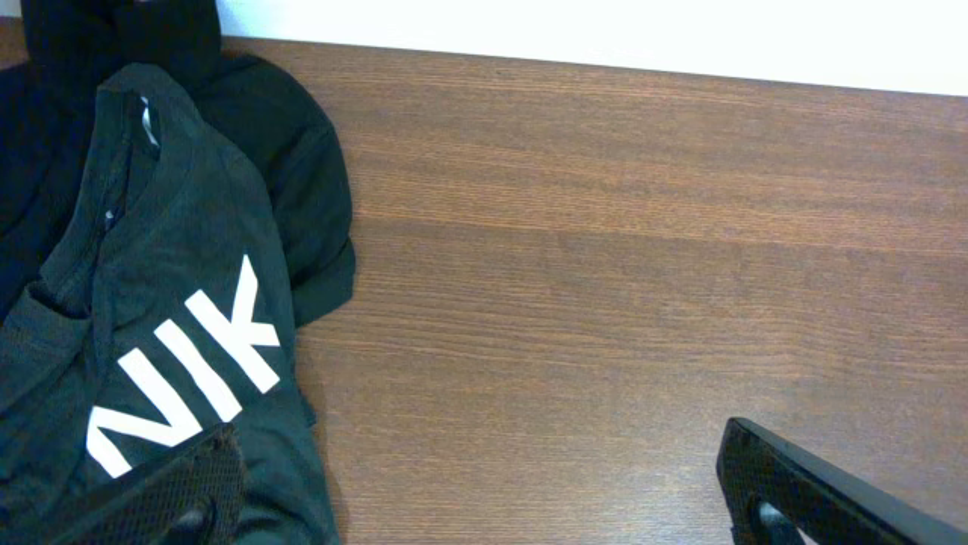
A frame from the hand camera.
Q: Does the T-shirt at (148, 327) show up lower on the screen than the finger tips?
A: No.
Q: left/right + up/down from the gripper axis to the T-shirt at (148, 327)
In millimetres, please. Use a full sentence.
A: To center the T-shirt at (148, 327) on the tool axis, the gripper moves 234 millimeters left and 111 millimeters down.
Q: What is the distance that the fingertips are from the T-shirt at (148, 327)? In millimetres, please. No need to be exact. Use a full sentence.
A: The gap from the gripper tips to the T-shirt at (148, 327) is around 337 millimeters.
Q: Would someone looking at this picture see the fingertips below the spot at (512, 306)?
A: Yes.
